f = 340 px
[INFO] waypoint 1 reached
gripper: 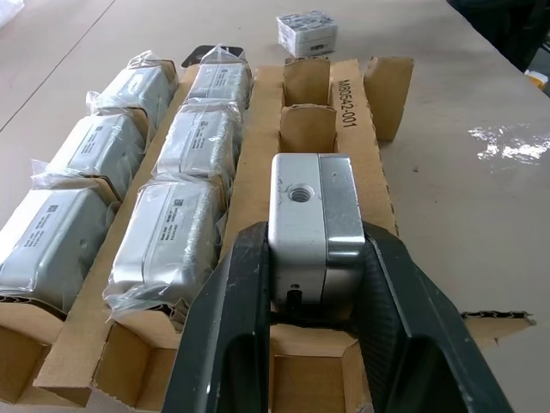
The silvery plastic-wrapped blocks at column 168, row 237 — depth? 106mm, roughly.
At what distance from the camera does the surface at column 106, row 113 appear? About 162mm.
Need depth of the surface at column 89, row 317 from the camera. 107mm, roughly.
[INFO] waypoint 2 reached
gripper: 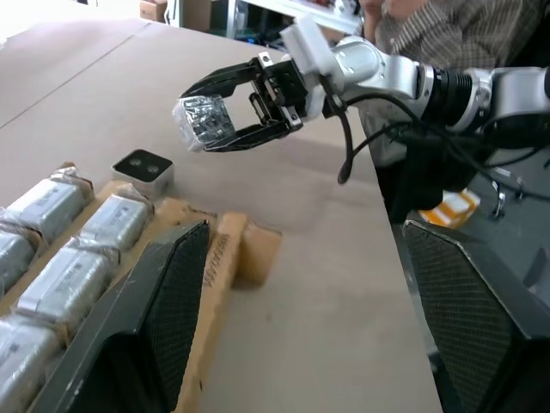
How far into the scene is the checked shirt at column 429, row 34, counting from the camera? Depth: 845mm.
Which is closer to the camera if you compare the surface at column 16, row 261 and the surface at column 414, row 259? The surface at column 414, row 259, I think.
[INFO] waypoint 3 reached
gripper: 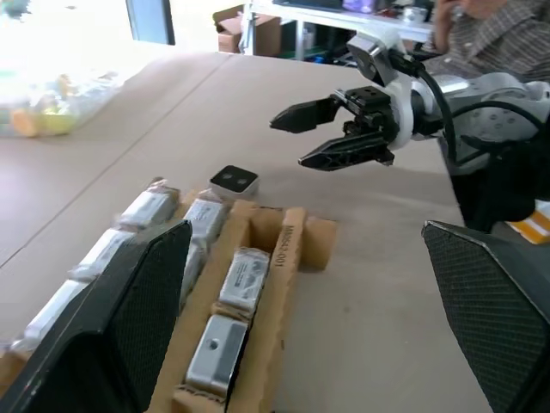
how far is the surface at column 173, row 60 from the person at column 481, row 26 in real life I get 777mm.
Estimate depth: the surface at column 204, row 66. Depth: 614mm.
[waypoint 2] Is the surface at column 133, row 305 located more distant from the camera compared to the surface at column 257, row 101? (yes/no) no
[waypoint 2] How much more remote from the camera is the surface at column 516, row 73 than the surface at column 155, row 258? Something like 237mm.
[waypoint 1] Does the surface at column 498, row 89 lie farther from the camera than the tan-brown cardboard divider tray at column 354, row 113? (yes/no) yes
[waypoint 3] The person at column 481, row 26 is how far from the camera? Around 862mm.
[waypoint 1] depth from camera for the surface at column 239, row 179 Looks like 140mm.
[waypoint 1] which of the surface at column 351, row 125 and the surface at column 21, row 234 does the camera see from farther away I think the surface at column 351, row 125.
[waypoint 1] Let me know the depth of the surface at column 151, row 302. Maybe 96mm.
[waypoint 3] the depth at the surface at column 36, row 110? Depth: 382mm.
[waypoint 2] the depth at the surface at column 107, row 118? Estimated at 353mm.
